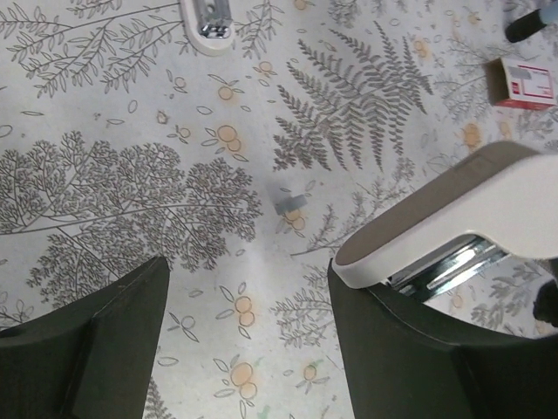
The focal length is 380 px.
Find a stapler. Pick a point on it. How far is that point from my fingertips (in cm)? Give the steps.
Where the fingertips would meet: at (249, 260), depth ≈ 14.9 cm
Stapler: at (519, 202), depth ≈ 8.5 cm
Ahead = object depth - fingertip depth = 8.5 - 14.9 = -6.4 cm
Right of the fingertips ≈ 6.3 cm
Down from the fingertips ≈ -2.1 cm
Total distance = √(ahead² + right² + down²) = √((-6.4)² + 6.3² + (-2.1)²) = 9.2 cm
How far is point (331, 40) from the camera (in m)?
0.25
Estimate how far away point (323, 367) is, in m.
0.22
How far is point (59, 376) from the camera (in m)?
0.07
